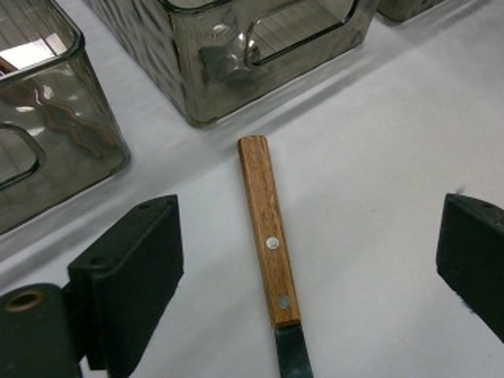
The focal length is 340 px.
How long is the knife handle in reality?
about 9.7 cm

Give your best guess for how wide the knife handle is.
about 1.4 cm

